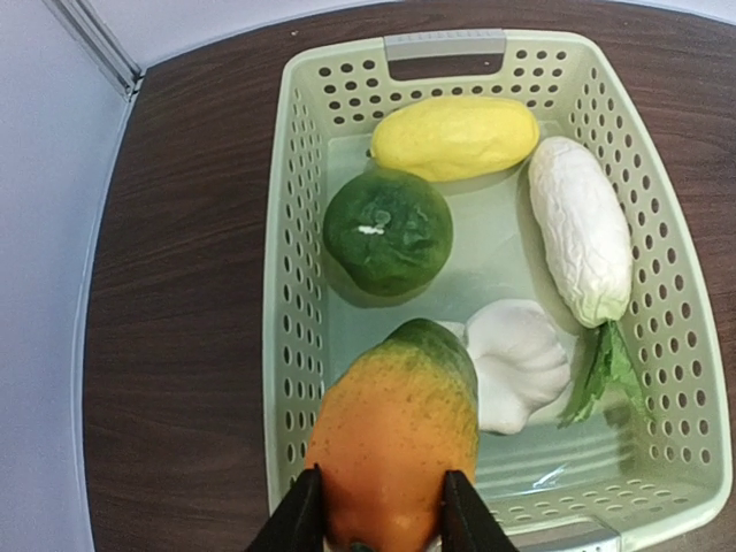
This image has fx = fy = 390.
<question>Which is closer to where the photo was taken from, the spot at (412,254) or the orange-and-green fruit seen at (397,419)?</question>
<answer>orange-and-green fruit seen at (397,419)</answer>
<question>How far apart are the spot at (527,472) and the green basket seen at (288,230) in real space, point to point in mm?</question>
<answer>192</answer>
